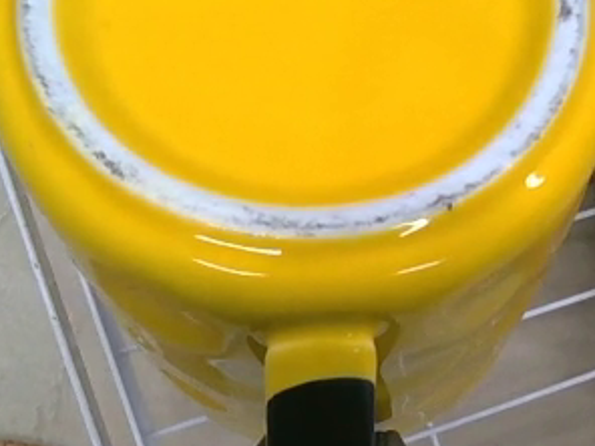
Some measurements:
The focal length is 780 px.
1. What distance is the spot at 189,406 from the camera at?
about 10.8 inches
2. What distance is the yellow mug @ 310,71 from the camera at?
about 3.8 inches
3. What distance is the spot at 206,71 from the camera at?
about 3.8 inches
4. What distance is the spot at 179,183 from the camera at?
about 3.5 inches
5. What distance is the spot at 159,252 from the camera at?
about 3.5 inches
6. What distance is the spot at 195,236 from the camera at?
about 3.4 inches
